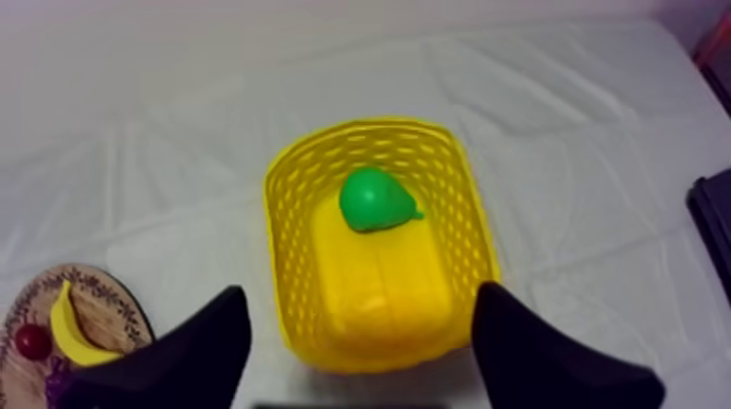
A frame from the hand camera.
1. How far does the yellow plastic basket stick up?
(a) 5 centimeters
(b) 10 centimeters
b
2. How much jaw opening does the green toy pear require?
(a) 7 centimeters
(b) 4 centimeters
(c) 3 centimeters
a
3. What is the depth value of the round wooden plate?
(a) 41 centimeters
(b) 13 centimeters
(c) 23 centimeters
a
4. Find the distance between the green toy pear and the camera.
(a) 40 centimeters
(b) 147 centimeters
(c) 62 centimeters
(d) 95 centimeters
a
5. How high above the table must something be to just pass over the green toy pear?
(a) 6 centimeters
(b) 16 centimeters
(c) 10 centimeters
a
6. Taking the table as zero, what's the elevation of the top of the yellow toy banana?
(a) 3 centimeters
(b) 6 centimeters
a
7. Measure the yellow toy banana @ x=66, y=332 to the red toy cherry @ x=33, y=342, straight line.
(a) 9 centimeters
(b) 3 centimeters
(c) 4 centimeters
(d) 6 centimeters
d
